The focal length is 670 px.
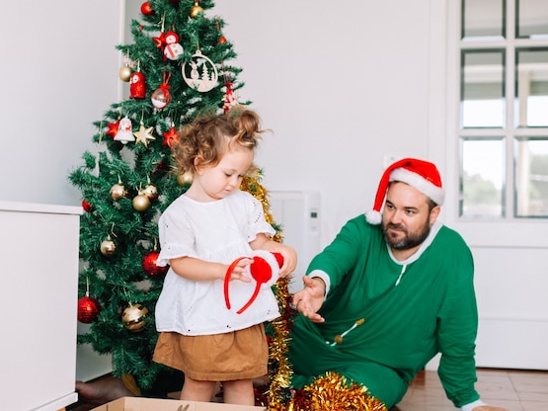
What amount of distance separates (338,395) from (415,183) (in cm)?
78

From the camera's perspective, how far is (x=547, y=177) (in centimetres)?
337

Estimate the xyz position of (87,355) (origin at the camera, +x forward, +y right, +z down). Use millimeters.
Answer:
(2600, -724, 581)

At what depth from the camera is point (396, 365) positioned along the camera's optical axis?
93.5 inches

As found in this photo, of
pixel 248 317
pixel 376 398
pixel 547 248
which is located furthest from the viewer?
pixel 547 248

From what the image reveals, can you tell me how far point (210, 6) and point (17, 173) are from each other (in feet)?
2.75

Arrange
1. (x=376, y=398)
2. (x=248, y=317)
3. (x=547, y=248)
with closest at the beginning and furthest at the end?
(x=248, y=317)
(x=376, y=398)
(x=547, y=248)

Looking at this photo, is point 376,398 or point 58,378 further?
point 376,398

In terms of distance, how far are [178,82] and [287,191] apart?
129 cm

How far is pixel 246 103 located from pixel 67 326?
904mm

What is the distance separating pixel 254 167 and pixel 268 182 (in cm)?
167

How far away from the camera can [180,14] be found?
2.23 m

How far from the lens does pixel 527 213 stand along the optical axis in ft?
11.1

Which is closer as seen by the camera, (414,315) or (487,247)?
(414,315)

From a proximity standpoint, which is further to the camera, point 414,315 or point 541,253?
point 541,253

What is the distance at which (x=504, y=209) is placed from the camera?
3389 mm

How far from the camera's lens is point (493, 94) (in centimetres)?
341

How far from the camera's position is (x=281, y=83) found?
348 centimetres

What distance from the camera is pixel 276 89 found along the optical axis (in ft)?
11.4

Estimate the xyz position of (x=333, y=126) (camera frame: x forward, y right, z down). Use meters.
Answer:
(3.42, 0.30, -0.40)

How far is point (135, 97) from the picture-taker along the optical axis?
2189 millimetres

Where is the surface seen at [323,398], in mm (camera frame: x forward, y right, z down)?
(2002, 147, 574)

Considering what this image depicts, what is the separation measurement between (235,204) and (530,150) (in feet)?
7.10
